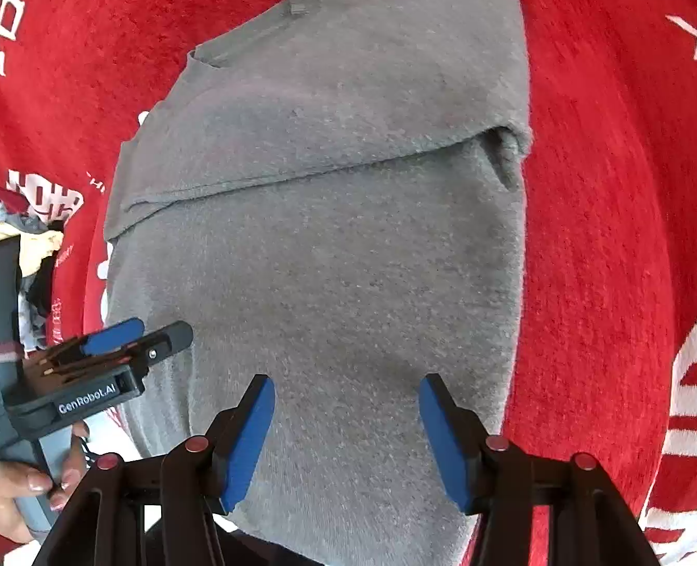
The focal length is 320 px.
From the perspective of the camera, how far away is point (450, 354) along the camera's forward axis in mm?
128

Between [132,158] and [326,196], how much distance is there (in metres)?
0.296

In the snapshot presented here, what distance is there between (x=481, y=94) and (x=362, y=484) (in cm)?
18.6

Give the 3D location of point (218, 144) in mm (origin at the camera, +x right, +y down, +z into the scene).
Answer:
(-87, -94, 190)

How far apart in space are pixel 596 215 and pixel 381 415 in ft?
0.465

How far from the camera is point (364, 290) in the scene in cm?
14.8

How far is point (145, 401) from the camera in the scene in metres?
0.248

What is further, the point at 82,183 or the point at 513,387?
the point at 82,183

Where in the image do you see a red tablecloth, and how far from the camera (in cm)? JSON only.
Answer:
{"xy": [614, 206], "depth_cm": 11.3}

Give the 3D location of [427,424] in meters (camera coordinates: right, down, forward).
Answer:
(0.028, 0.049, 0.103)

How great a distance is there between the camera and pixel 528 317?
0.129 meters

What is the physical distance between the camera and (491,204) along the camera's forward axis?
125 millimetres

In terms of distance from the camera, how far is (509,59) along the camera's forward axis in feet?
0.340

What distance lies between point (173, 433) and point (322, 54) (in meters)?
0.304

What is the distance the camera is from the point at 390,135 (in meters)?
0.124

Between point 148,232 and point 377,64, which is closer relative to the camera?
point 377,64

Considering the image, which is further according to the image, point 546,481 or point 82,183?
point 82,183

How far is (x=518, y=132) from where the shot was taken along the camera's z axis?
0.111 metres
